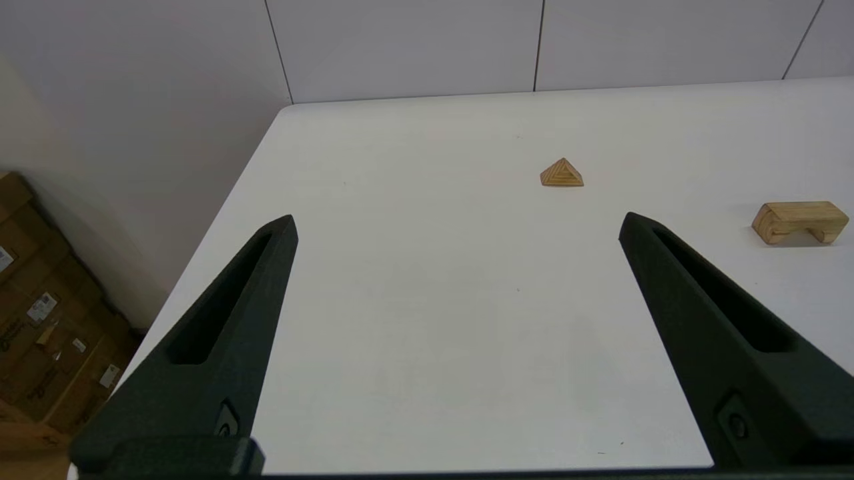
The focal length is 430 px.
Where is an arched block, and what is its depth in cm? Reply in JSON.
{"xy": [799, 221], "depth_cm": 39.1}
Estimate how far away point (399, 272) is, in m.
0.404
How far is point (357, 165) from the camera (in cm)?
55.0
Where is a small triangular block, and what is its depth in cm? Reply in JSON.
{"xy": [562, 173], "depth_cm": 49.5}
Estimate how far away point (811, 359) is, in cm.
7.2
